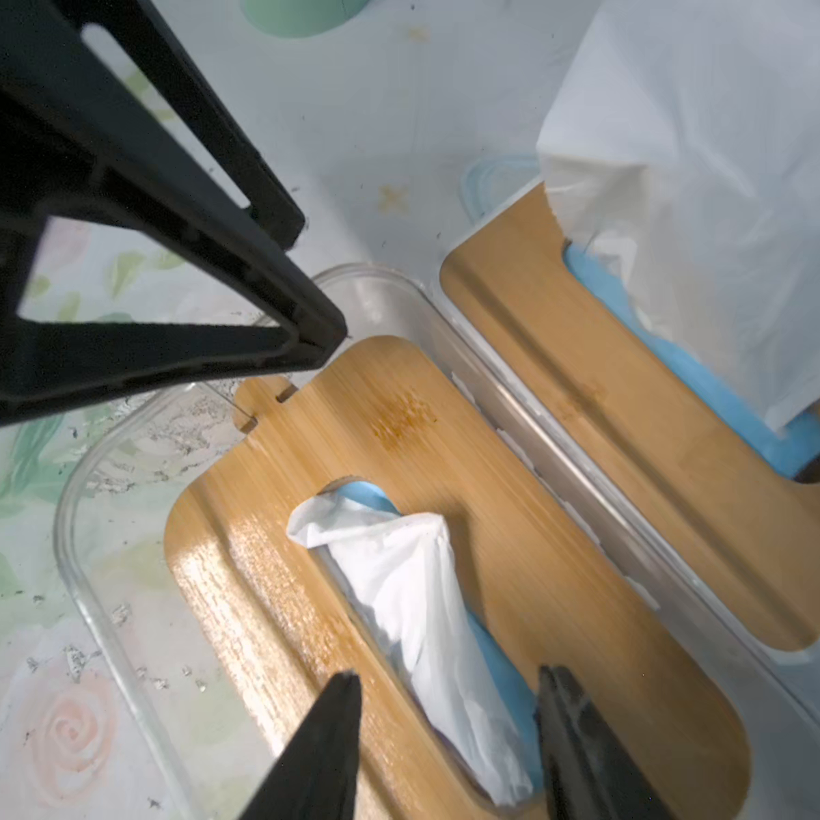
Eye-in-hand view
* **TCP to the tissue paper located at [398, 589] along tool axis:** 4.1 centimeters
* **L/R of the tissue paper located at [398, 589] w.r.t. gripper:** left
